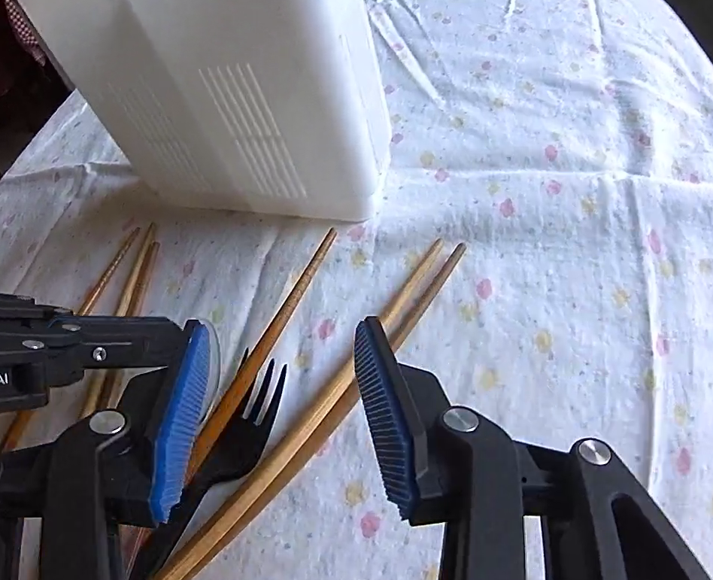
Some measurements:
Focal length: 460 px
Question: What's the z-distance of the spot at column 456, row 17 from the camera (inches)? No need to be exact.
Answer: 12 in

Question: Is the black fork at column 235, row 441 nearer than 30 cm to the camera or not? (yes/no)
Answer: yes

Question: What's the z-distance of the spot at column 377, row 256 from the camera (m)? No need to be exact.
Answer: 0.21 m

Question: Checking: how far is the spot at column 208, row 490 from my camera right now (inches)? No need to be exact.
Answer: 7 in

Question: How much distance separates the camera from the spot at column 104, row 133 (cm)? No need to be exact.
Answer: 32 cm

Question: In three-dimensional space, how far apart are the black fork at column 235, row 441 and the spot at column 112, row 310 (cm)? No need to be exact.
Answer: 11 cm

